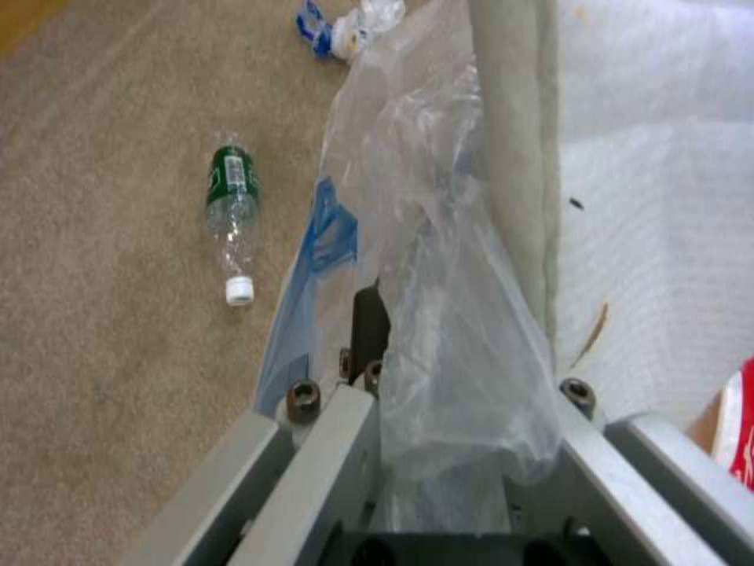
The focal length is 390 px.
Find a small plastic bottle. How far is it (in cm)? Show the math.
Pixel: (232, 211)
Edge pixels: (208, 225), (255, 225)
Span in the image = 255 - 208 = 47 px
Physical span ≈ 5.2 cm
Depth = focal length × physical span / span in the image = 390 × 5.2 / 47 = 43.1 cm
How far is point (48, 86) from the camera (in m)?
0.52
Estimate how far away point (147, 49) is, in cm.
56.9
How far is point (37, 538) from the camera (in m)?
0.34
